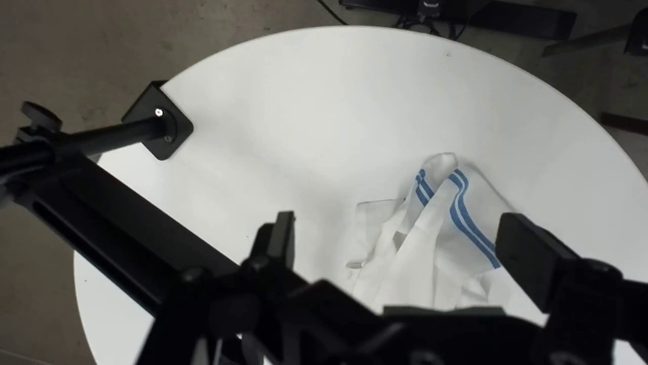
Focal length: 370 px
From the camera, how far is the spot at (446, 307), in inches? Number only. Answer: 19.3
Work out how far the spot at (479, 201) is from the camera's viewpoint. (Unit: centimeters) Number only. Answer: 46.3
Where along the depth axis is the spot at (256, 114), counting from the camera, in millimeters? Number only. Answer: 520
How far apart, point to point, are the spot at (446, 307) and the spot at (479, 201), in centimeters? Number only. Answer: 14.9
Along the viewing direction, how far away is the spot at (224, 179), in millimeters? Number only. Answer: 556
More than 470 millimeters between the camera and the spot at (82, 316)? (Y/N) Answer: Y
